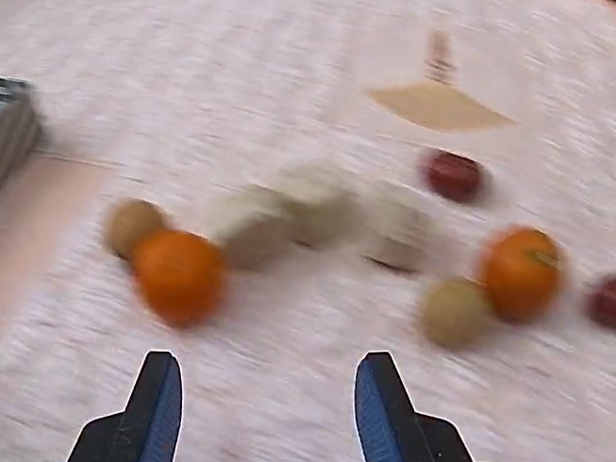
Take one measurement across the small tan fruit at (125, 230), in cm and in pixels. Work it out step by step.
Physical size ~ 2.4 cm
Edges: (107, 247), (153, 205)
Apparent size = sqrt((153 - 107)**2 + (247 - 205)**2) = 62 px
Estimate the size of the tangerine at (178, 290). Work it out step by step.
Physical size ~ 3.4 cm
Edges: (178, 230), (178, 326)
Apparent size = 326 - 230 = 96 px
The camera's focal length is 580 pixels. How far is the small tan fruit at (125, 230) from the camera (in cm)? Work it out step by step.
Distance from the camera = focal length * physical size / apparent size = 580 * 2.4 / 62 = 22.5 cm
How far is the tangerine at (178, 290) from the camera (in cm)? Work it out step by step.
Distance from the camera = focal length * physical size / apparent size = 580 * 3.4 / 96 = 20.5 cm
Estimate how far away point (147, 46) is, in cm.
36.0
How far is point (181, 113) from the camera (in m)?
0.303
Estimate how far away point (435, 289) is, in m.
0.192
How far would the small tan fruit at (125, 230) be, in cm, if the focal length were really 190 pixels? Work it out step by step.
Distance from the camera = focal length * physical size / apparent size = 190 * 2.4 / 62 = 7.4 cm
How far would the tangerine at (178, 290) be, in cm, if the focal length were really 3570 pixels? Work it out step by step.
Distance from the camera = focal length * physical size / apparent size = 3570 * 3.4 / 96 = 126.4 cm
